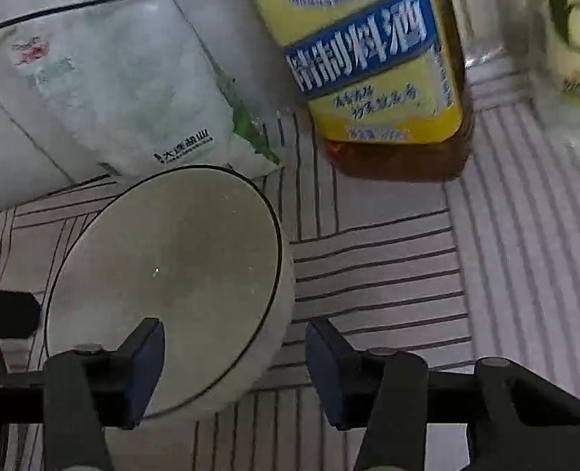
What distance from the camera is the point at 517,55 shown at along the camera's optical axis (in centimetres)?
25.4

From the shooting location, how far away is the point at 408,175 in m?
0.237

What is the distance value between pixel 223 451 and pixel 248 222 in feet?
0.317

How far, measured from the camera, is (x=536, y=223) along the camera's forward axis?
0.205 metres

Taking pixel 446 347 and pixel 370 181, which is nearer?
pixel 446 347

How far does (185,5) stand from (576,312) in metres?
0.223

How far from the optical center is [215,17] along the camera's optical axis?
0.796 feet

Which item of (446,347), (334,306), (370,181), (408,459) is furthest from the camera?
(370,181)

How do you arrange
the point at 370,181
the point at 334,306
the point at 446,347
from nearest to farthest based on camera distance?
1. the point at 446,347
2. the point at 334,306
3. the point at 370,181

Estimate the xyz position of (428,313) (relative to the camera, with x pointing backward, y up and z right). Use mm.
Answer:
(-204, -32, 56)

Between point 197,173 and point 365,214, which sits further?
point 365,214

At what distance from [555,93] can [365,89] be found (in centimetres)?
8.8

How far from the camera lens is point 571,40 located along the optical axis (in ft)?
0.553

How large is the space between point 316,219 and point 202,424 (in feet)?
0.358

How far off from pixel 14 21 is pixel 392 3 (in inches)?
7.43

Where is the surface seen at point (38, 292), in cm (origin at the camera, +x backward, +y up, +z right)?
(-29.7, -3.7, -15.7)

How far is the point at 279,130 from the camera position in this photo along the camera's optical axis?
0.290 m

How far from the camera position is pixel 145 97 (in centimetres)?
22.8

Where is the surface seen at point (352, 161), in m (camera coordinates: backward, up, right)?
(-0.244, 0.035, 0.030)

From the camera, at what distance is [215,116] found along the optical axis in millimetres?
245

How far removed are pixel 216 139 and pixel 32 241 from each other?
6.68 inches

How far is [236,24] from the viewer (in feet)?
0.812
